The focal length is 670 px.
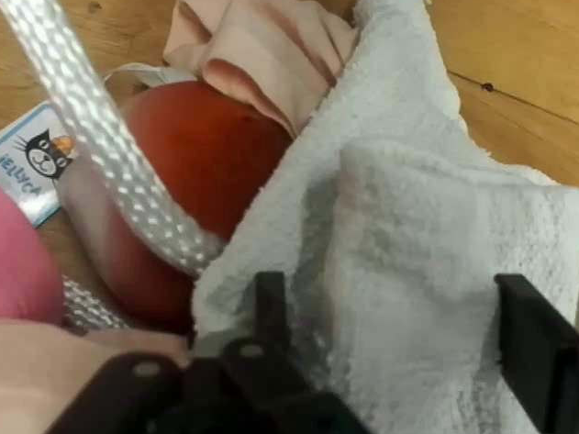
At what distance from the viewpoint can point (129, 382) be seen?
111mm

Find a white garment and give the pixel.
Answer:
(414, 196)

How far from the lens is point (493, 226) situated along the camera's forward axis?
16.8 centimetres

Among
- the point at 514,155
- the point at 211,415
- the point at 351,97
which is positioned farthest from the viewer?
the point at 514,155

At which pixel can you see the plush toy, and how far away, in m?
(220, 147), 0.197 m

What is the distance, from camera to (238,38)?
203 mm

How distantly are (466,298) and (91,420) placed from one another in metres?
0.10

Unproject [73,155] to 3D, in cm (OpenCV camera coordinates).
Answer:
(-8.0, -2.3, 24.8)

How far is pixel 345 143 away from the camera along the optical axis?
0.19 m

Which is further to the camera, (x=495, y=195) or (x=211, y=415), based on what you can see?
(x=495, y=195)

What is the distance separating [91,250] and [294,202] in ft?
0.25

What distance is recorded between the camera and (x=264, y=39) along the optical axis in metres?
0.21

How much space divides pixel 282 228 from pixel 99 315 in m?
0.09

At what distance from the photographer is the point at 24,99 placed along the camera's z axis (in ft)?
0.82

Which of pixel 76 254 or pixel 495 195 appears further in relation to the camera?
pixel 76 254

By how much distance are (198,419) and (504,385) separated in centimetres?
8.5

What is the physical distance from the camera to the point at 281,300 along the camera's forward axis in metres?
0.15

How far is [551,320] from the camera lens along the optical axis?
140mm

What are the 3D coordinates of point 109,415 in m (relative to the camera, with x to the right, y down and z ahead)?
(-0.028, 0.031, 0.103)

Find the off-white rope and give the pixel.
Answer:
[47,39]
